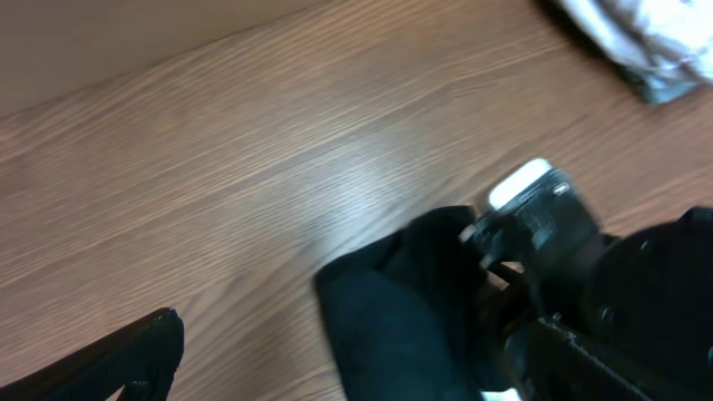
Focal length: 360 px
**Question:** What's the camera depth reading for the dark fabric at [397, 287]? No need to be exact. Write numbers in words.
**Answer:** Thirty-six centimetres

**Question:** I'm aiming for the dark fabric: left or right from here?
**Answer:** Right

